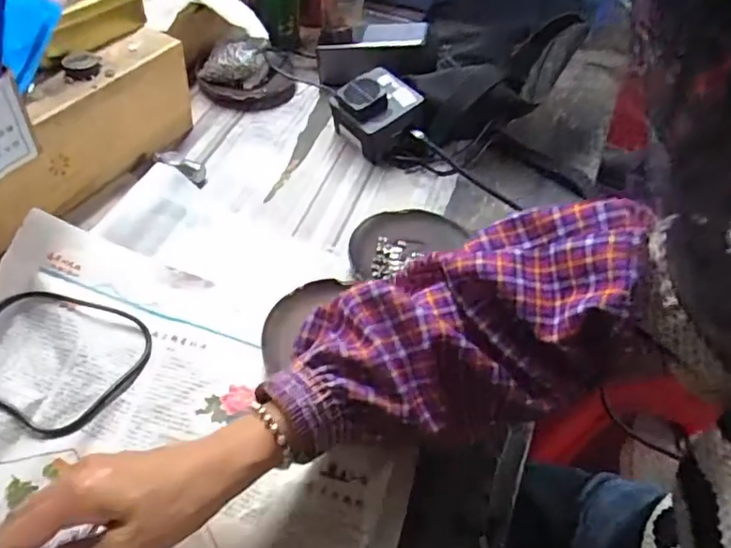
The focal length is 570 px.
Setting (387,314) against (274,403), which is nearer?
(274,403)

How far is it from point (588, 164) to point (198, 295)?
452 millimetres

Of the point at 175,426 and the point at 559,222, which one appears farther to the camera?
the point at 175,426

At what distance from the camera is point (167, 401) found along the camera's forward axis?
1.353ft

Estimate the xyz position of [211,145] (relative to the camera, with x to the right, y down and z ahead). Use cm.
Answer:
(-16.7, -13.8, 60.9)

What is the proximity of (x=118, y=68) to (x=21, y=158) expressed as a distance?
14.6 centimetres

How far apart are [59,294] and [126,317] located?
5.9cm

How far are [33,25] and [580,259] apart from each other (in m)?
0.460

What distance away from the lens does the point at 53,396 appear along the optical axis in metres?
0.397

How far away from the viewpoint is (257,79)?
67.3 centimetres

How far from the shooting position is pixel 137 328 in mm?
442

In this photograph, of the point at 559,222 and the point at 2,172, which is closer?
the point at 559,222

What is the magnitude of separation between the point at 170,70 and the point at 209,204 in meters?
0.137

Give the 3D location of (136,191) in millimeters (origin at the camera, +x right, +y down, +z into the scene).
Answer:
(-213, -76, 515)

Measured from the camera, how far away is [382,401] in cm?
31.6

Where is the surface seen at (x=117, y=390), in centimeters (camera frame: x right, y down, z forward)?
(-18.7, 8.8, 41.2)

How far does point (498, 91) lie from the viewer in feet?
1.957

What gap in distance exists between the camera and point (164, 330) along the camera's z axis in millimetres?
447

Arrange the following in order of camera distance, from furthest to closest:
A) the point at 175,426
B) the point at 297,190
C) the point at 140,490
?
the point at 297,190, the point at 175,426, the point at 140,490

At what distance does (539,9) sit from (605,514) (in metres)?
0.553

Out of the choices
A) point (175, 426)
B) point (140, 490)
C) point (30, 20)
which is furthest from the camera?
point (30, 20)

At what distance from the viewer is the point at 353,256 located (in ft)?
1.728

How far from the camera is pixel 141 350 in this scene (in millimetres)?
433
